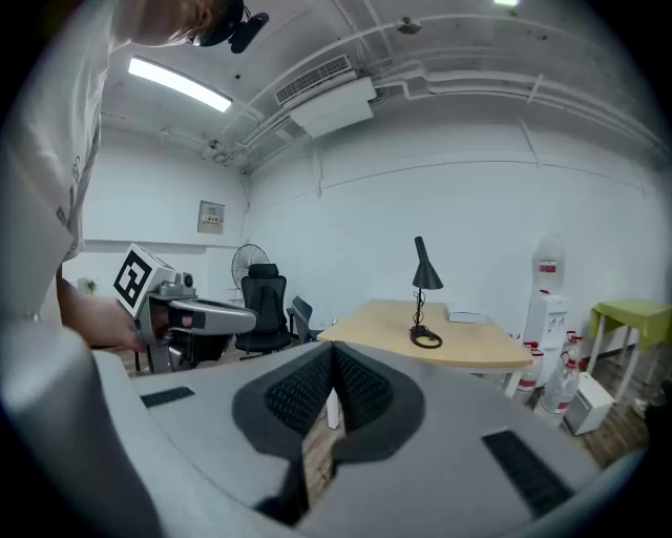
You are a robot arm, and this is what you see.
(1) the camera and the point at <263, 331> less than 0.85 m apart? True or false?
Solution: False
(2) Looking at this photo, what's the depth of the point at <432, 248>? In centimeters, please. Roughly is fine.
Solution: Approx. 140 cm
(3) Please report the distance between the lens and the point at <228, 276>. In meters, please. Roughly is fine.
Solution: Approx. 2.59 m
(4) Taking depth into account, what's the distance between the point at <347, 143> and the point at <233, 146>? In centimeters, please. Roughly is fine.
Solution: Approx. 197 cm
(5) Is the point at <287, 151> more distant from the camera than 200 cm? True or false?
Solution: True
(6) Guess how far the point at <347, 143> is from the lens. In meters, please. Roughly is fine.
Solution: Approx. 1.84 m
